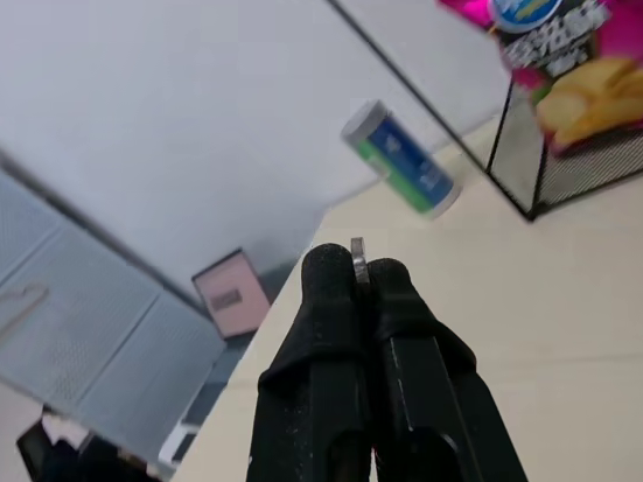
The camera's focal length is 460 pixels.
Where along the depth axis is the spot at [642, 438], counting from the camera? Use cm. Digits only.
23.7
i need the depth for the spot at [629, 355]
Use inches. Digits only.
10.7
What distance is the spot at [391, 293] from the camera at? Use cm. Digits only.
8.3
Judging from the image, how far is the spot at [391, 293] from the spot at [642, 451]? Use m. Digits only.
0.232
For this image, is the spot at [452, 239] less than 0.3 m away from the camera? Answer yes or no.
No
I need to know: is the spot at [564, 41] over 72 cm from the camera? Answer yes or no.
No
